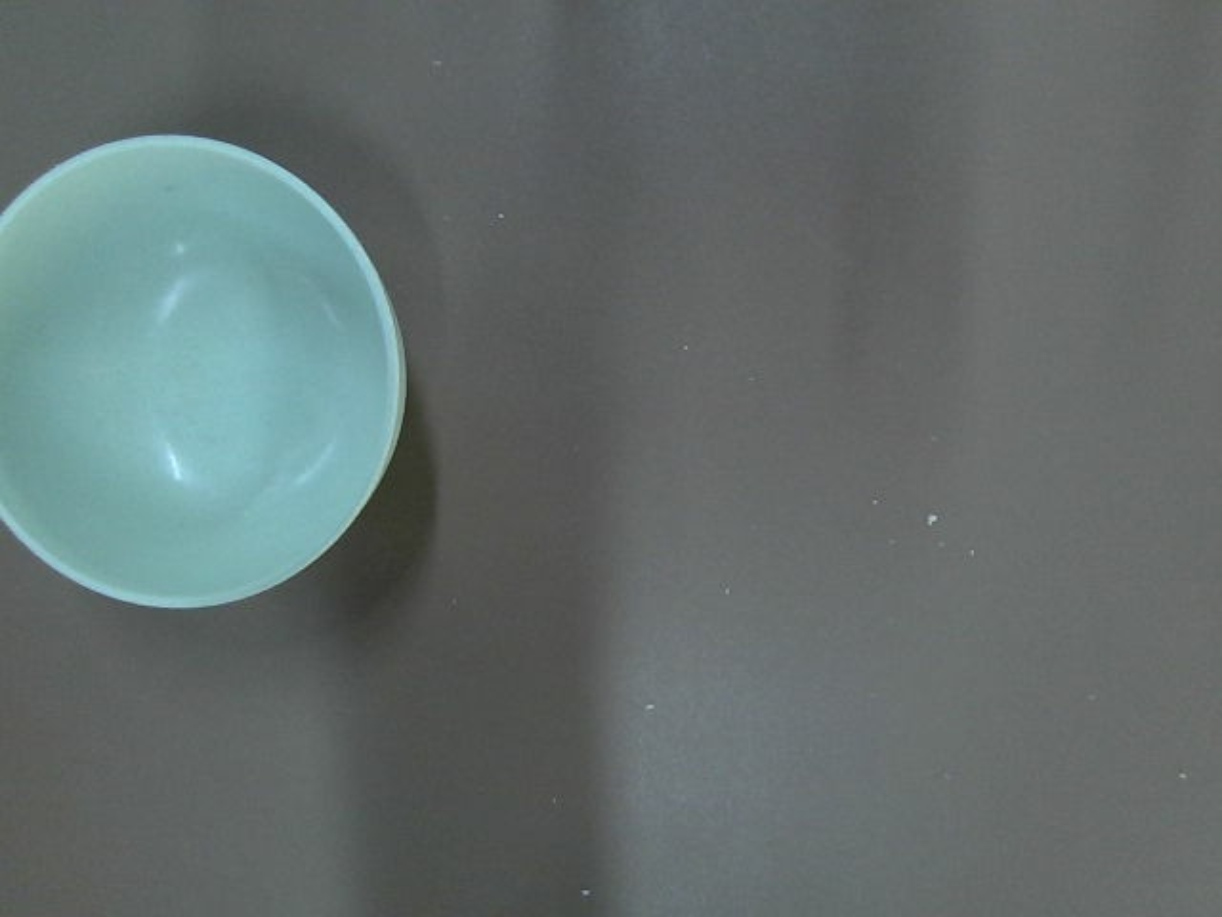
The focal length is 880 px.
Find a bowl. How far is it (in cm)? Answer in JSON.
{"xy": [205, 373], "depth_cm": 30.8}
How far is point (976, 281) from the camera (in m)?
0.287
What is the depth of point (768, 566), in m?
0.298
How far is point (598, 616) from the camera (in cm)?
30.3
